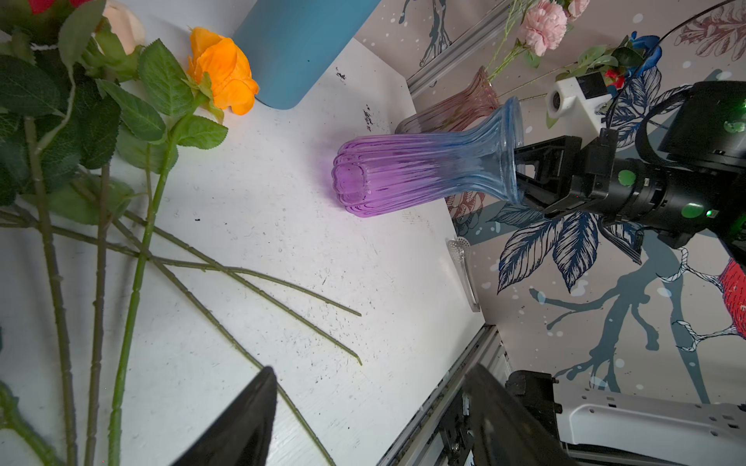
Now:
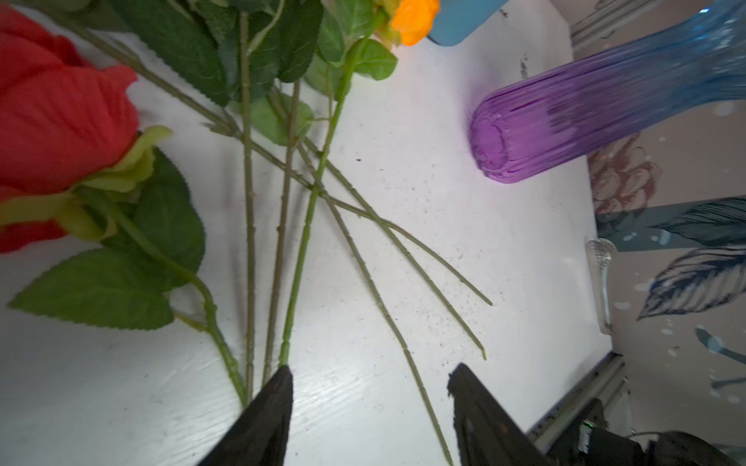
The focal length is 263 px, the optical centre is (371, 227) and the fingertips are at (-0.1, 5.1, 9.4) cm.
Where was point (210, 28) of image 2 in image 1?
out of view
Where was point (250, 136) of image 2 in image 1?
[50, 223]
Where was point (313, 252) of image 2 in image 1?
[150, 315]
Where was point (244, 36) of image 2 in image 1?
[32, 137]
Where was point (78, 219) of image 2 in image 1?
out of view
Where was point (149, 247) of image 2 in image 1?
out of view
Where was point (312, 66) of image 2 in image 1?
[128, 148]
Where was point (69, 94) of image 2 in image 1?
out of view
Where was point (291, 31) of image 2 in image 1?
[91, 125]
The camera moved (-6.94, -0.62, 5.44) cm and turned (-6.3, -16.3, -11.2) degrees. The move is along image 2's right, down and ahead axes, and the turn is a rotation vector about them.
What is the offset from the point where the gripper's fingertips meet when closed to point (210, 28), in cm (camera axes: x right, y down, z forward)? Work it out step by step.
In image 1: out of view, so can't triangulate
Depth by eye ≈ 13.9 cm
Right of the camera ≈ -8.6 cm
Down from the camera ≈ -9.8 cm
From the fingertips = (right, down, depth) − fingertips = (-8.6, -9.8, 13.9) − (-0.1, 5.1, 9.4) = (-8.5, -14.9, 4.5) cm
Would closing now pinch that exact spot? no
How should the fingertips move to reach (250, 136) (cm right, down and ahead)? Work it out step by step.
In image 1: (50, 223)
Lens distortion: small
Without the rotation = (50, 223) rotated by (6.3, 16.3, 11.2) degrees = (195, 156)
Parallax in x = 195 − 250 = -55 px
Pixels from centre = 195 − 371 = -176 px
Depth = (focal length × move right − pixels from centre × move ahead) ÷ parallax = (263 × (-6.94) − (-176) × 5.44) ÷ (-55) = (-1825.22 − (-957.44)) ÷ (-55) = -867.78 ÷ (-55) = 15.8 cm
Right of the camera ≈ -7.3 cm
Down from the camera ≈ -5.1 cm
From the fingertips = (right, down, depth) − fingertips = (-7.3, -5.1, 15.8) − (-0.1, 5.1, 9.4) = (-7.2, -10.2, 6.4) cm
Would closing now pinch that exact spot? no
